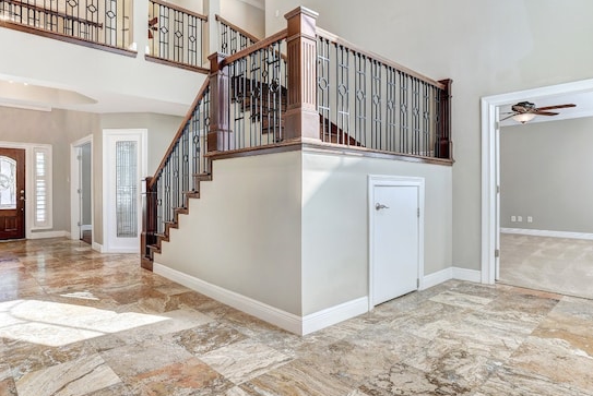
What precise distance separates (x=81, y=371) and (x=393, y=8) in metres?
5.27

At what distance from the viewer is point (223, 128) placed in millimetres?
3634

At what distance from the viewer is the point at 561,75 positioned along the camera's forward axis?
12.6 feet

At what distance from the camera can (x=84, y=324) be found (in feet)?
9.64

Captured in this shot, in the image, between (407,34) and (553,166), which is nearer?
(407,34)

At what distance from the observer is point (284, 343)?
2.64 m

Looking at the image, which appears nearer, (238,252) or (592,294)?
(238,252)

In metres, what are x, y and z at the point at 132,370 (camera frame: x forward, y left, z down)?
(2.21, 0.98, 1.03)

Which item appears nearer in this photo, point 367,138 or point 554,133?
point 367,138

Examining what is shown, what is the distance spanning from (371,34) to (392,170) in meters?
2.66

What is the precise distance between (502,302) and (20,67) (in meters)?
5.55

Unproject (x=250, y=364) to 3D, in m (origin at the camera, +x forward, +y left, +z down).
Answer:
(2.30, 0.28, 1.03)

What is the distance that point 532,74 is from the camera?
4.02 meters

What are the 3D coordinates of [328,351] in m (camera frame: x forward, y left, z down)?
(2.51, -0.21, 1.02)

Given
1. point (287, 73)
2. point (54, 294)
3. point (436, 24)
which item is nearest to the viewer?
point (287, 73)

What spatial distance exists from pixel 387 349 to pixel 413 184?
186 centimetres

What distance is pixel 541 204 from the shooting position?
8960mm

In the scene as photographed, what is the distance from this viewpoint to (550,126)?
8.75 meters

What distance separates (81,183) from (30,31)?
4.62 m

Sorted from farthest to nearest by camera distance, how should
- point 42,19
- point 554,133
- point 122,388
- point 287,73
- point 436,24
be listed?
1. point 554,133
2. point 42,19
3. point 436,24
4. point 287,73
5. point 122,388

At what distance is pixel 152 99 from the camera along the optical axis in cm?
517

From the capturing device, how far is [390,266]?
3.59 meters

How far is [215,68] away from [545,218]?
8.53 meters
